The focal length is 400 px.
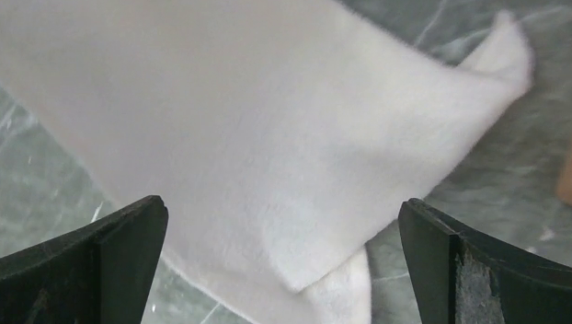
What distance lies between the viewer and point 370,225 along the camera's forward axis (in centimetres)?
28.1

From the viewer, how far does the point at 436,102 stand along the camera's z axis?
277 mm

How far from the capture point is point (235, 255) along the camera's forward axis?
0.290 m

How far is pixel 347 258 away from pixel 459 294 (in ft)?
0.625

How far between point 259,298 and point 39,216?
219 mm

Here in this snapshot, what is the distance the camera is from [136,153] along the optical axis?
331 mm

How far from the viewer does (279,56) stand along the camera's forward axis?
316 mm

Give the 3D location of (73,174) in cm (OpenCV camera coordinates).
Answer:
(-18.8, 1.1, 35.6)

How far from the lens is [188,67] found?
0.327m

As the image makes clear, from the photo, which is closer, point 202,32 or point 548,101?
point 548,101

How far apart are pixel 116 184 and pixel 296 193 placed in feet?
0.514

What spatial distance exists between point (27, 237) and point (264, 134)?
0.231 meters

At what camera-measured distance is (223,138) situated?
315 mm

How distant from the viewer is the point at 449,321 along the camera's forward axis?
10.0 centimetres

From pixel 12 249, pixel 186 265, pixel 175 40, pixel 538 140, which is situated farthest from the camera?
pixel 12 249

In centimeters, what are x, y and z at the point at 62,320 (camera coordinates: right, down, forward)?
(-4.8, 3.4, 8.7)

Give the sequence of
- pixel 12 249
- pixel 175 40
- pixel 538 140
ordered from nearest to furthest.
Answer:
pixel 538 140, pixel 175 40, pixel 12 249

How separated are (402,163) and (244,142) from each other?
0.120 metres

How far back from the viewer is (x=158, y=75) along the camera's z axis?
0.330 m

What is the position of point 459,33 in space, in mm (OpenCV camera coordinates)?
(133, -98, 299)

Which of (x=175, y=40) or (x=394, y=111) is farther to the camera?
(x=175, y=40)

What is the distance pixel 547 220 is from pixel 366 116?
0.138 metres
